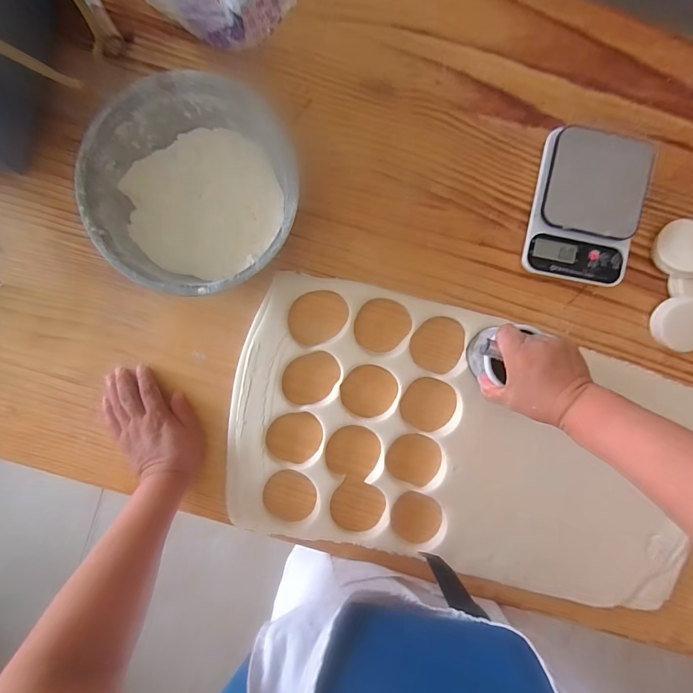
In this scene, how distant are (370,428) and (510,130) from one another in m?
0.429

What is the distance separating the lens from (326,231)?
1.584 ft

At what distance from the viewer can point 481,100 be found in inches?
19.04

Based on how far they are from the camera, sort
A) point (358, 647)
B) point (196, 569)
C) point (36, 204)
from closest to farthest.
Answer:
point (358, 647), point (36, 204), point (196, 569)

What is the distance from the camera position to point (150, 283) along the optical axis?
40.1 cm

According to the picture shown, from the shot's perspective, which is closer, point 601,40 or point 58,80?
point 58,80

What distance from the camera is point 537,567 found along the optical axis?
1.661ft

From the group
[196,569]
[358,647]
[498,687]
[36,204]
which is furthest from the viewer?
[196,569]

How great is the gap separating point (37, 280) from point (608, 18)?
80.4cm

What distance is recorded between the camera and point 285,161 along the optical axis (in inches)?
15.59

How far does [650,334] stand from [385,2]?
554 mm

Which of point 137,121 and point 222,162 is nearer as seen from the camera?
point 137,121

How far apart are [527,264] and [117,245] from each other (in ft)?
1.623

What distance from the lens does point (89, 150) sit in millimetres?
392

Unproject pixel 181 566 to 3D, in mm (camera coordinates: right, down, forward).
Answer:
(-565, 754, 1283)

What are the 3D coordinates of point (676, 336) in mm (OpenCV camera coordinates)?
(445, -14, 504)

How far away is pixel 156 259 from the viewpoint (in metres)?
0.452

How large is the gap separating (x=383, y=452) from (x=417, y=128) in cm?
42.4

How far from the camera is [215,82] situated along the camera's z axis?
37.9 cm

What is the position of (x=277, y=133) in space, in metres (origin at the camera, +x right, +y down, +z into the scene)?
(-0.071, -0.218, 0.384)

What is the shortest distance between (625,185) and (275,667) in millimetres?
596

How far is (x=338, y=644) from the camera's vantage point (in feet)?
0.724

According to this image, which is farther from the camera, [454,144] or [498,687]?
[454,144]
